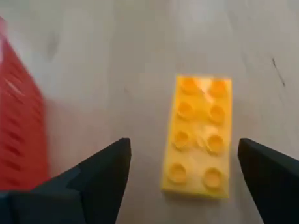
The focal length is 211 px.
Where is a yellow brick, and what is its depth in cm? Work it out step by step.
Pixel: (198, 143)
Edge pixels: (193, 195), (207, 76)
Span in the image = √((207 − 193)² + (195 − 76)²) = 120 px
True span ≈ 6.3 cm
Distance from the camera = focal length × true span / span in the image = 211 × 6.3 / 120 = 11.1 cm
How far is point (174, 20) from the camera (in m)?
0.17
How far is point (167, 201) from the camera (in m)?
0.11
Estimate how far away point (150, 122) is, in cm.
13.1
